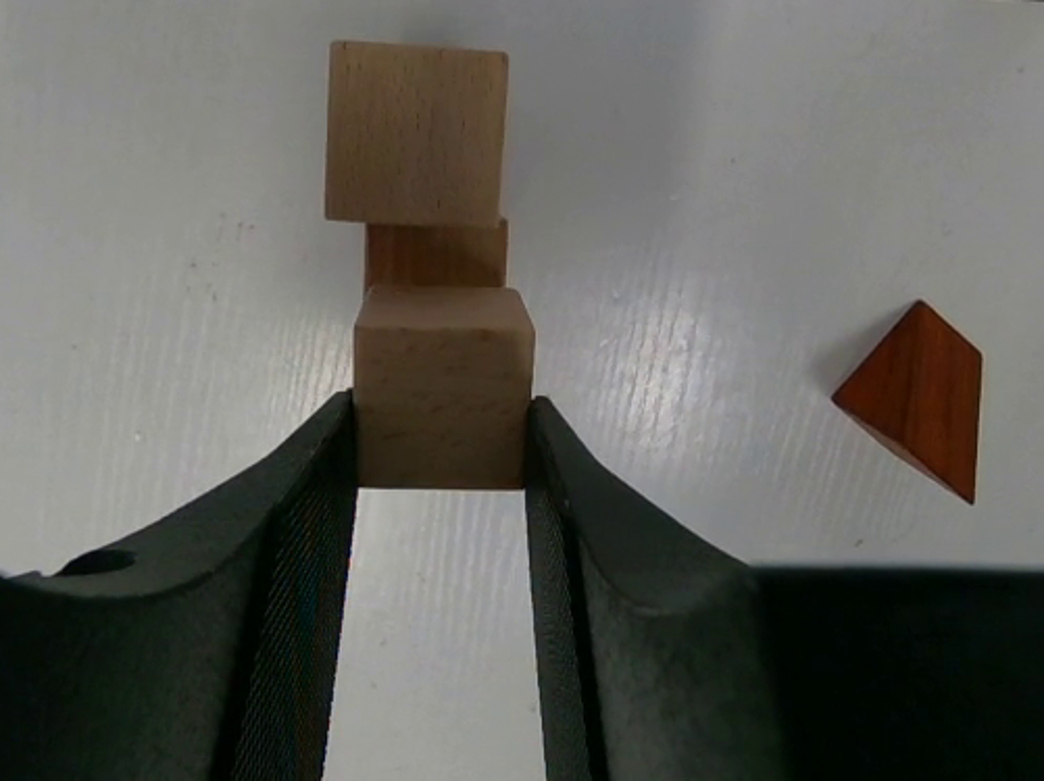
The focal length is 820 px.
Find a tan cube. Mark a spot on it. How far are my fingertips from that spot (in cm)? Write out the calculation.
Where the fingertips would meet: pixel (441, 410), depth ≈ 14.9 cm
Tan cube: pixel (442, 355), depth ≈ 14.0 cm
Forward = object depth − fingertip depth = 14.0 − 14.9 = -0.9 cm
Right of the fingertips ≈ 0.1 cm
Down from the fingertips ≈ -1.1 cm
Total distance = √(forward² + right² + down²) = √((-0.9)² + 0.1² + (-1.1)²) = 1.4 cm
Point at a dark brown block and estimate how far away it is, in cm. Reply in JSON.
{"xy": [915, 392], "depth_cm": 23.1}
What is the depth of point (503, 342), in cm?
14.0
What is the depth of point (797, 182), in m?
0.244
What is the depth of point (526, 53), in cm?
23.5
